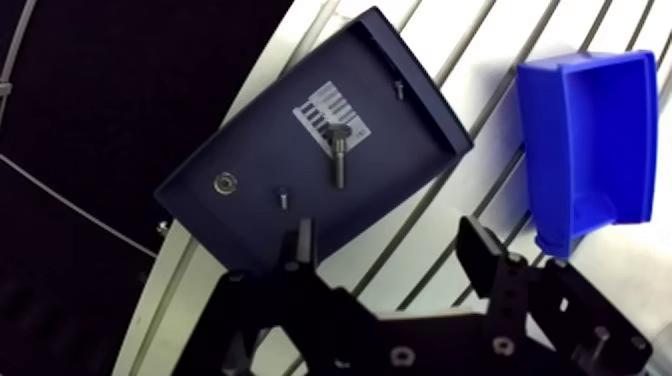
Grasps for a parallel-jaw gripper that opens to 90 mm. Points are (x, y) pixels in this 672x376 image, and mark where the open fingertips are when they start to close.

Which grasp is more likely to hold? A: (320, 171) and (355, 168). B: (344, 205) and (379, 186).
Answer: A

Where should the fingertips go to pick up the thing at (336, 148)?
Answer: [[317, 156], [357, 156]]

